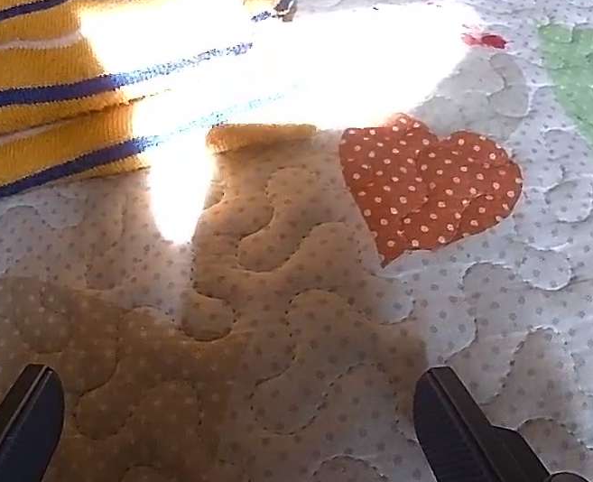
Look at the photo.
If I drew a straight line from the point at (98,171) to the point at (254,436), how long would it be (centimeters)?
10.5
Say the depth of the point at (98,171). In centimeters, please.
18.0
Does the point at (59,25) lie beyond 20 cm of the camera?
No
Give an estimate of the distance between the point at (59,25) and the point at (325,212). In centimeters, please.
11.0
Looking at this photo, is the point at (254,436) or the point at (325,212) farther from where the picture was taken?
point at (325,212)
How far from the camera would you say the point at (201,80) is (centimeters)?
17.6
